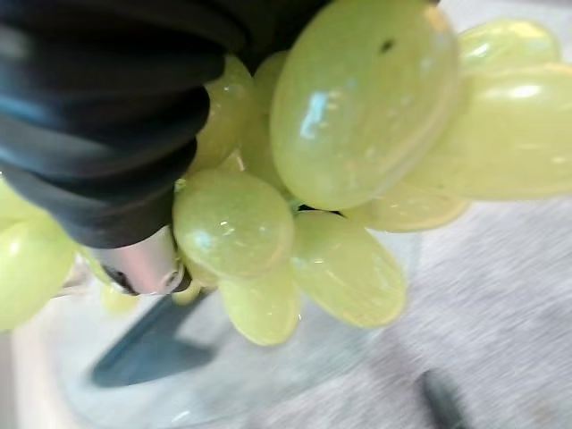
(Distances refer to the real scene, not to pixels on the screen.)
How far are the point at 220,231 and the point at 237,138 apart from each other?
26 mm

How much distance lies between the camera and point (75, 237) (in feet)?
0.216

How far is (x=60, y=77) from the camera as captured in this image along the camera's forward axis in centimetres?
4.2

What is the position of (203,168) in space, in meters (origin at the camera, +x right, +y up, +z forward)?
(-0.018, 0.015, 0.073)

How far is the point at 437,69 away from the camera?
5.1cm

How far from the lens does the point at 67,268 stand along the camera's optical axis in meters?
0.096

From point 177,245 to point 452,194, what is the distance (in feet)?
0.239

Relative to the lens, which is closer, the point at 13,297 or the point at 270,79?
the point at 270,79

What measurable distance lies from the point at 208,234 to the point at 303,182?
0.026 m

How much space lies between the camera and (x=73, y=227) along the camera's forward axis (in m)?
0.062

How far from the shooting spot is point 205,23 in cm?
4.9

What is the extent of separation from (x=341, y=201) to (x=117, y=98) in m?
0.051

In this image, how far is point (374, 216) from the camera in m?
0.088

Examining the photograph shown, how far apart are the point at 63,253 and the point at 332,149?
0.086 m

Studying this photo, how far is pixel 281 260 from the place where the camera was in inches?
2.82

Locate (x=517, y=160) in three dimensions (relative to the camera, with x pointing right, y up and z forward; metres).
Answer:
(0.051, 0.014, 0.059)

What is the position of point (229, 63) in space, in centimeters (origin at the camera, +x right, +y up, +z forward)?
(-0.9, 3.6, 6.2)

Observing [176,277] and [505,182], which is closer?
[505,182]

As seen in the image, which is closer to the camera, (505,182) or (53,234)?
(505,182)

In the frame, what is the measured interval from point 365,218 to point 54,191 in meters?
0.079

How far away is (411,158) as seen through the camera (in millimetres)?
62
